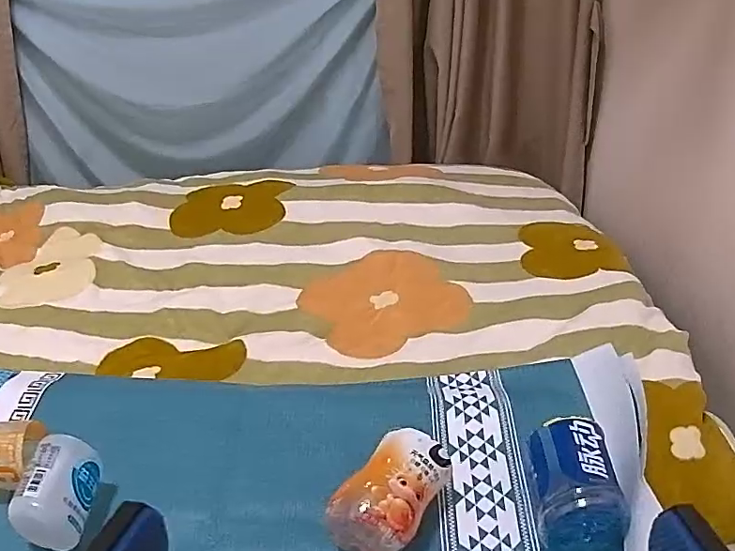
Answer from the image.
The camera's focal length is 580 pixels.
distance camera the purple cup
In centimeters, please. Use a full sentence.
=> I can't see the purple cup here.
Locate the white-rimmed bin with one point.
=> I'd need a view that shows the white-rimmed bin, and this one doesn't.
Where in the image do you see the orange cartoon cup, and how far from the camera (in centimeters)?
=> column 392, row 497, 36.2 centimeters
